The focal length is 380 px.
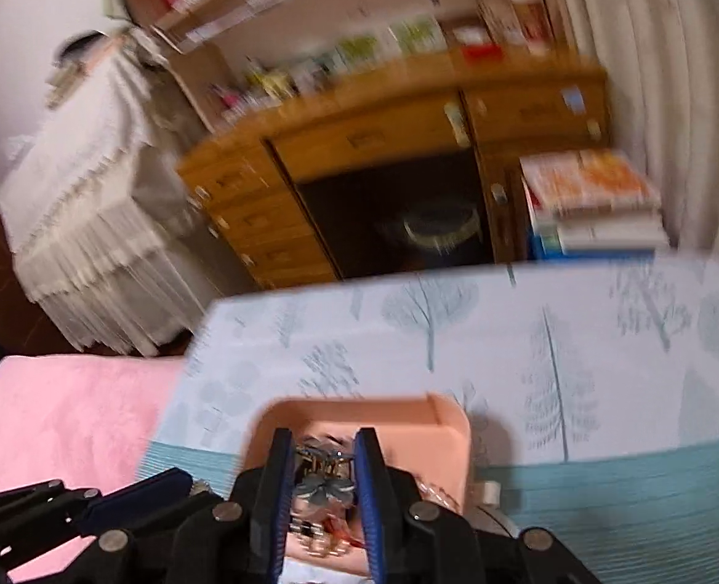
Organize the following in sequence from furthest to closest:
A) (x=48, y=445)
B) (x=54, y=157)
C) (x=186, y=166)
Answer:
(x=54, y=157)
(x=186, y=166)
(x=48, y=445)

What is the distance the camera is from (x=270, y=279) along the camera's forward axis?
1306 mm

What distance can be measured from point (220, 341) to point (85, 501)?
351mm

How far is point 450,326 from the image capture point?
348mm

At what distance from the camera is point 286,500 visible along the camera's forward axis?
0.275 feet

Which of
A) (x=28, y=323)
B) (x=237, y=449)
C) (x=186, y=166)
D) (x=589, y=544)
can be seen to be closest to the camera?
(x=589, y=544)

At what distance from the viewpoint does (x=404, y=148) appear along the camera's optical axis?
86.1 cm

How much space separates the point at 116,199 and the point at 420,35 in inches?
45.54

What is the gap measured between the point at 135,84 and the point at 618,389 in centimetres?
139.2

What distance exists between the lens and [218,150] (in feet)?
3.134

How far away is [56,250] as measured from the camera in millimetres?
1291

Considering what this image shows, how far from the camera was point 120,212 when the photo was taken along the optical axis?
106.0cm

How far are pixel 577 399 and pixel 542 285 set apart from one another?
12.7 cm

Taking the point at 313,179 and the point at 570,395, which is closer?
the point at 570,395

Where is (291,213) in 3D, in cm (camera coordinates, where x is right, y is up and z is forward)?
(-19.5, 23.4, 108.1)

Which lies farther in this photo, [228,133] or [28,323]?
[28,323]

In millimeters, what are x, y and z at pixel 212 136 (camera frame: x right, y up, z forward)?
(-482, 545, 1136)

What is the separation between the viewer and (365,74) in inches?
39.80

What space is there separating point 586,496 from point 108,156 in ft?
4.707

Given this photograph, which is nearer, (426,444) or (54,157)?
(426,444)

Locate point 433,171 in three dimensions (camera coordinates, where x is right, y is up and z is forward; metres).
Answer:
(0.232, 0.378, 1.120)

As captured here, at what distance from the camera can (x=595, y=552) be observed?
168 mm

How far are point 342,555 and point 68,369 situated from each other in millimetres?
1024
